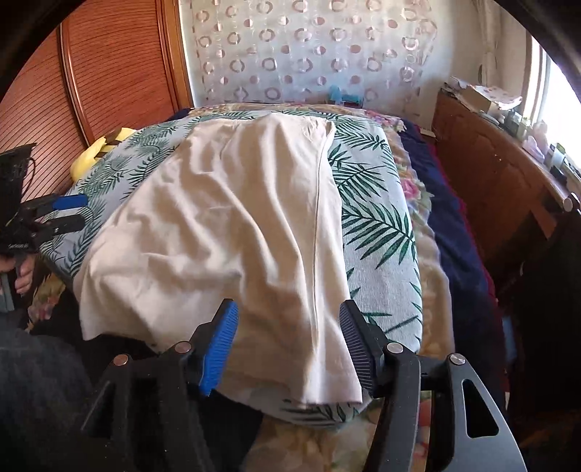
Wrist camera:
**What distance is point x=326, y=310 from the camera at?**
~140mm

**Can you measure point x=465, y=189 to point x=326, y=310?**
~1575mm

**Tell me the distance between the camera and point x=158, y=132.**
~439mm

**What's the depth to point x=465, y=189?**
~1121mm

**How much distance separates the camera from point x=421, y=105?**
~1469mm

